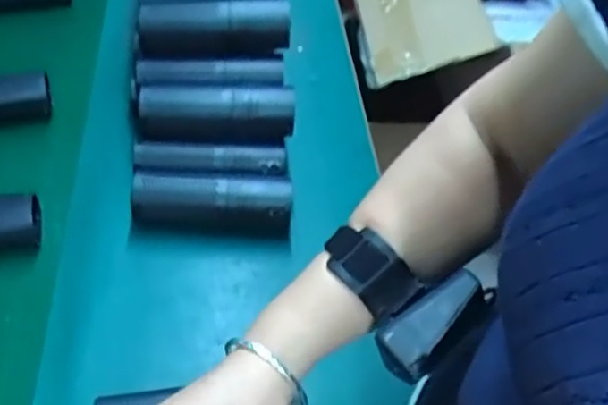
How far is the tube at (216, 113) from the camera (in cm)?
68.5
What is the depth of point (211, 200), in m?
0.644
